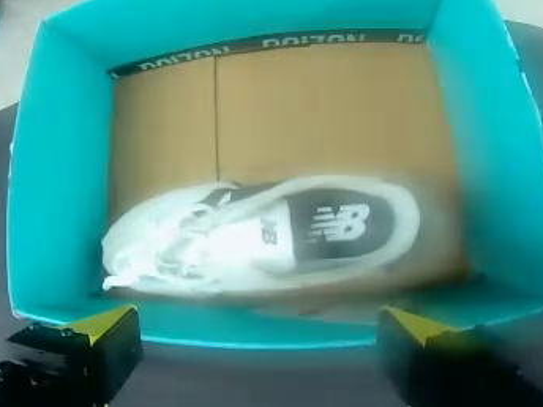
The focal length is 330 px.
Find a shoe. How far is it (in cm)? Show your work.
Location: (215, 238)
Endpoints: (258, 186), (265, 292)
Size in pixels = √((265 - 258)² + (292 - 186)²) = 106 px
True size ≈ 7.8 cm
Depth = focal length · true size / size in pixels = 330 · 7.8 / 106 = 24.3 cm
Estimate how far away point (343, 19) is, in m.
0.305
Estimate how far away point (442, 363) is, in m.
0.065
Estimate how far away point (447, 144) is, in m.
0.310
